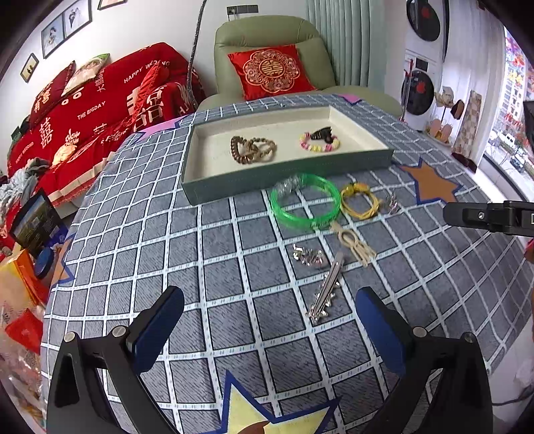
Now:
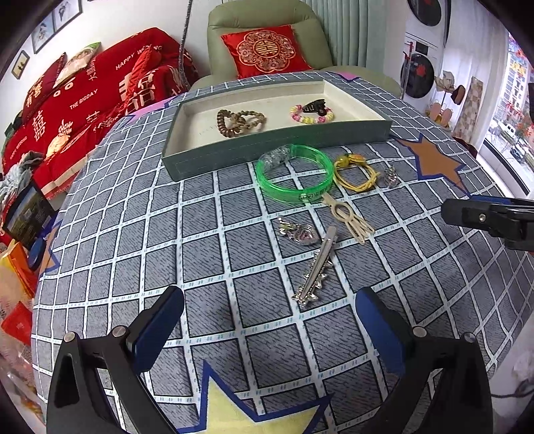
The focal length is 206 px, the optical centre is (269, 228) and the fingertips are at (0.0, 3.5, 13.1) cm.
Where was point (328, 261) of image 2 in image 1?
[336, 283]
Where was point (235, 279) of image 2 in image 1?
[255, 298]
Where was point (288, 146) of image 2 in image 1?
[299, 176]
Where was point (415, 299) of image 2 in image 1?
[412, 314]
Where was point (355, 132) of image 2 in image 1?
[360, 161]
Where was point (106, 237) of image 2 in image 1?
[125, 255]
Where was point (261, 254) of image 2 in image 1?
[277, 276]
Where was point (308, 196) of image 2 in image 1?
[318, 224]
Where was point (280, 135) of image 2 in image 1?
[291, 164]
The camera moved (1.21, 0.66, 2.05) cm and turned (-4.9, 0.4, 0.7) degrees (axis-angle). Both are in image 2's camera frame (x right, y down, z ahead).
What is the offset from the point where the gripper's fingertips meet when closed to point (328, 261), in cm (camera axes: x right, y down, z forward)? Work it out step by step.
In image 1: (336, 283)
Lens distortion: small
With the camera's turn undone = (336, 283) rotated by (4.9, -0.4, -0.7) degrees = (334, 264)
Shift in x = 334 - 328 = 6 px, too small to triangulate
Estimated depth: about 14.2 cm
Right of the camera: about 4.2 cm
Down from the camera: about 2.4 cm
From the fingertips = (right, down, depth) - fingertips = (4.2, 2.4, 14.2) - (0.0, 3.5, 13.1) = (4.2, -1.1, 1.1) cm
Between the fingers? maybe
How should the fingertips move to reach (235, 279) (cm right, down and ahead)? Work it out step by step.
In image 1: (255, 298)
Lens distortion: small
With the camera's turn undone = (255, 298) rotated by (4.9, -0.4, -0.7) degrees = (255, 279)
Shift in x = 255 - 235 = 20 px
Pixels from centre = 255 - 269 = -14 px
Depth = (focal length * move right - pixels from centre * move ahead) / shift = (206 * 1.21 - (-14) * 2.05) / 20 = (249.26 - (-28.7)) / 20 = 277.96 / 20 = 13.9 cm
Right of the camera = (x - centre x) * depth / focal length = (235 - 269) * 13.9 / 206 = -2.3 cm
Down from the camera = (y - centre y) * depth / focal length = (279 - 228) * 13.9 / 206 = 3.4 cm
From the fingertips = (right, down, depth) - fingertips = (-2.3, 3.4, 13.9) - (0.0, 3.5, 13.1) = (-2.3, -0.1, 0.8) cm
Between the fingers? maybe
